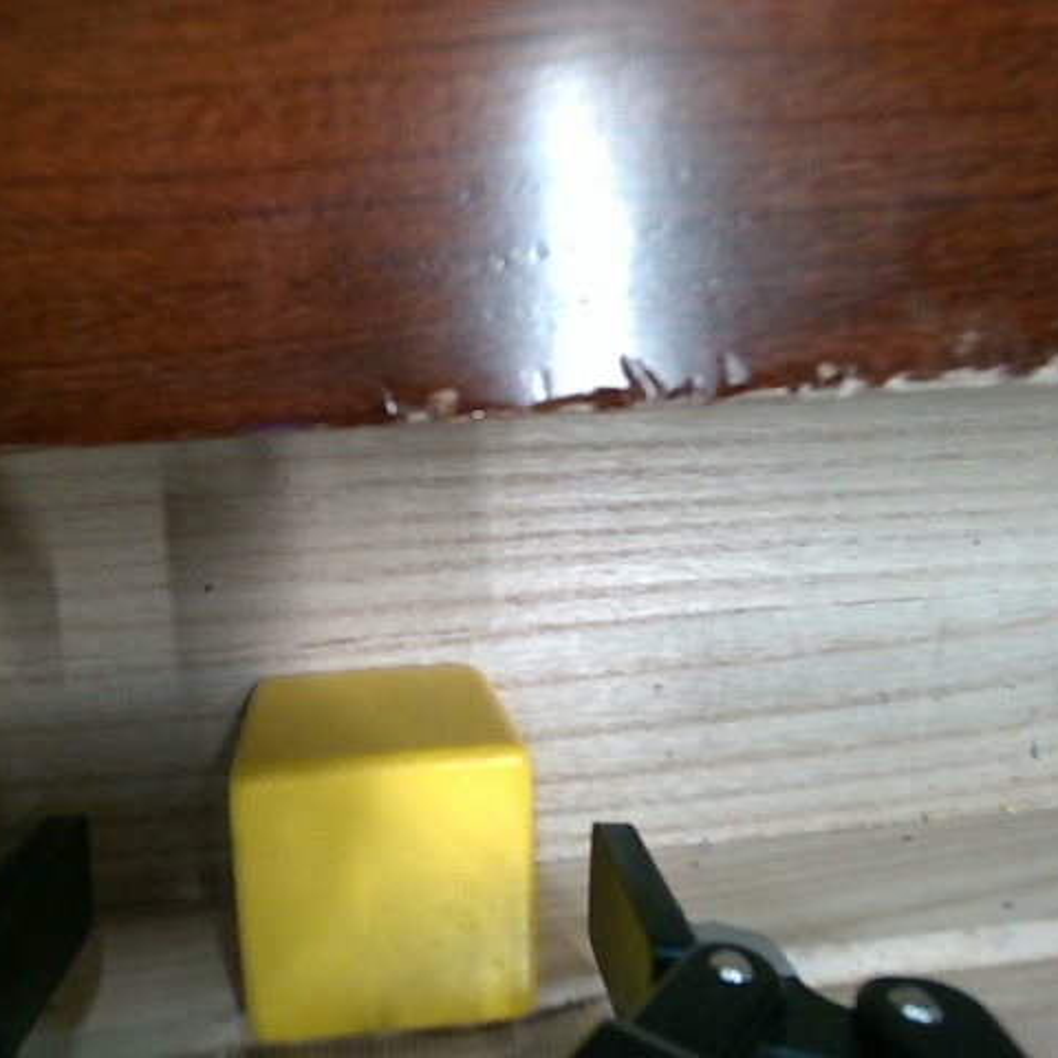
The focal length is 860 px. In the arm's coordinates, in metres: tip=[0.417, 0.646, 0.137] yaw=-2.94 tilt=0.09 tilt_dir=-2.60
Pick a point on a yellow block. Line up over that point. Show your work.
Yellow block: at (382, 849)
Spot straight below the gripper: (348, 842)
Error right in the picture ≈ 0.005 m
Error up in the picture ≈ 0.010 m
Picture right, in the arm's axes = (cos(yaw), sin(yaw)) = (cos(-2.94), sin(-2.94)) = (-0.980, -0.200)
Picture up, in the arm's axes = (-sin(yaw), cos(yaw)) = (0.200, -0.980)
Move = error right × picture right + error up × picture up = 0.005 × (-0.980, -0.200) + 0.010 × (0.200, -0.980) = (-0.003, -0.011) m
Target = tip + move = (0.417, 0.646) + (-0.003, -0.011) = (0.414, 0.635) m
Distance to move = √((-0.003)² + (-0.011)²) = 0.011 m
Already lined up (within 0.02 m)? 0.011 < 0.02, so yes
